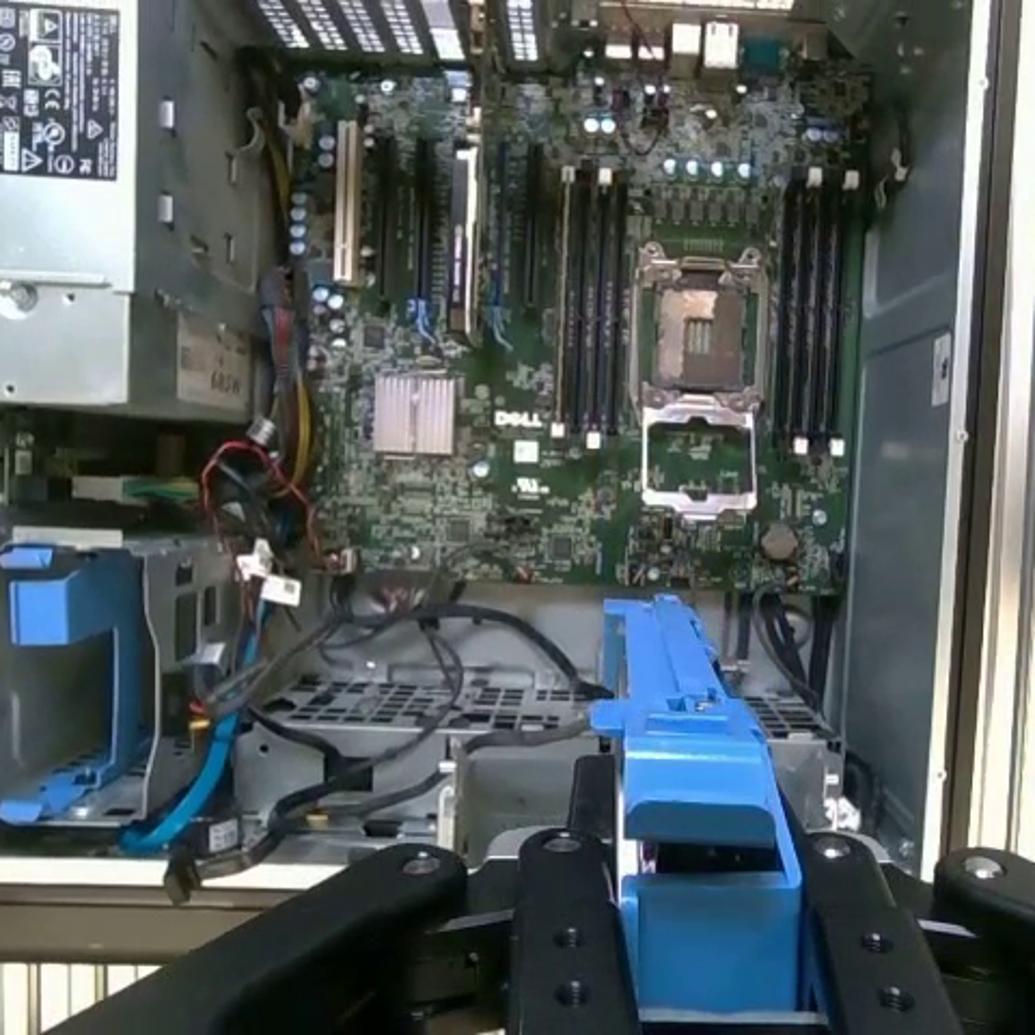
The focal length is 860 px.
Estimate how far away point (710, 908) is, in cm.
10.2
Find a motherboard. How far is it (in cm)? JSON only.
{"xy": [583, 285], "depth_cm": 48.3}
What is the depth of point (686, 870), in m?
0.107
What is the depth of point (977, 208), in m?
0.348
